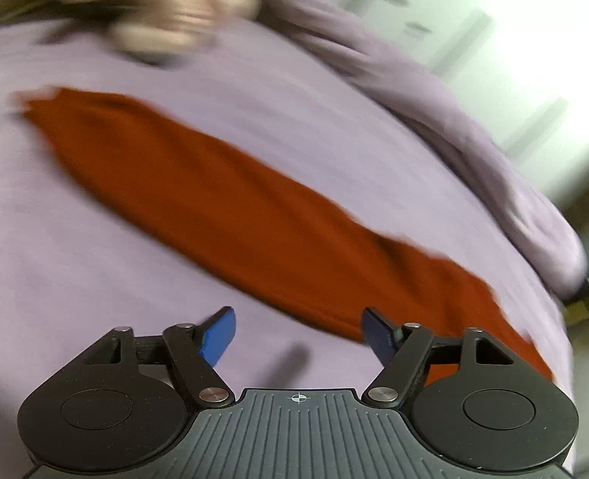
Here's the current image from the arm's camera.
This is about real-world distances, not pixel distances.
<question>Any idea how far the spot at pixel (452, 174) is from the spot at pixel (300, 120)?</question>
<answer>Measured point to point, the spot at pixel (452, 174) and the spot at pixel (300, 120) are 51.3 centimetres apart.</answer>
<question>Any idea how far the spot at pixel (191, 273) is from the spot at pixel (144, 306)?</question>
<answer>Measured point to point, the spot at pixel (191, 273) and the spot at pixel (144, 306) are 3.8 centimetres apart.</answer>
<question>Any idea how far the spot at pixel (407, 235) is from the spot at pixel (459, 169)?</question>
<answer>Measured point to point, the spot at pixel (407, 235) and the spot at pixel (459, 169) are 53.8 centimetres apart.</answer>
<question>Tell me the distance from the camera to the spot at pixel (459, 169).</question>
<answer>The spot at pixel (459, 169) is at a depth of 71.1 centimetres.</answer>
